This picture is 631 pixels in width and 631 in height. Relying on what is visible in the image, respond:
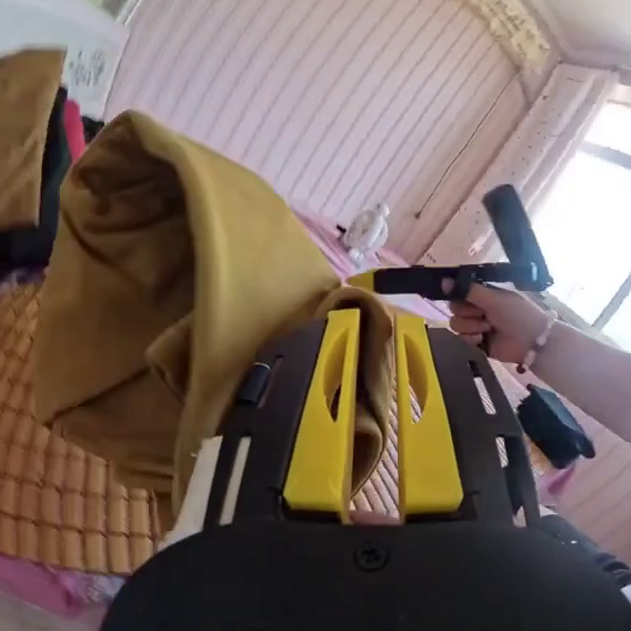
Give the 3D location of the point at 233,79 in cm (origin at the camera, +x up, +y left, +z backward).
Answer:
(138.5, 55.9, -155.3)

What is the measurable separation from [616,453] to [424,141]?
246.2 cm

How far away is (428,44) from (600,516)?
10.452 ft

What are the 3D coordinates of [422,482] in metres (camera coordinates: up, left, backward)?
(-0.038, -0.022, -0.061)

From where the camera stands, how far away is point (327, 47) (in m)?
1.537

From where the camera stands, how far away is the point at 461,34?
5.145 ft

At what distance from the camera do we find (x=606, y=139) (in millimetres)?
1566

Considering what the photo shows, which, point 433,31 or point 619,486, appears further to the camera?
point 433,31

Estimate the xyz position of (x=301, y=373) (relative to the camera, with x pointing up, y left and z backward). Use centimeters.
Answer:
(-1.7, 0.4, -9.3)

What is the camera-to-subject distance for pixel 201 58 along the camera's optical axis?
1418 millimetres

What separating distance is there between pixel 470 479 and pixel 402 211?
254.2 cm

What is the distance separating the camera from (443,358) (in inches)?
3.59

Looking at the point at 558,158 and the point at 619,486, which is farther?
the point at 558,158

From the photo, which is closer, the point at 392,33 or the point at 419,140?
the point at 392,33

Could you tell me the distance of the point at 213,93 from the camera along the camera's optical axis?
1.577 meters

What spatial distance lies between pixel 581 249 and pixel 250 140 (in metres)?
2.397

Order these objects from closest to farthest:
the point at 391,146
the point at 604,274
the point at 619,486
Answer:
the point at 619,486 < the point at 604,274 < the point at 391,146

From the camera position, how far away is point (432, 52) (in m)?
1.646

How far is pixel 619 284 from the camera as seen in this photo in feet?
4.497

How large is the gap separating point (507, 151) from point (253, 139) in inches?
83.17

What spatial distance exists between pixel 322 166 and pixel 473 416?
2.204m

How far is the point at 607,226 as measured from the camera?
1502 mm

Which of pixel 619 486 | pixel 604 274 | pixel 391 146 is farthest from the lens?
pixel 391 146
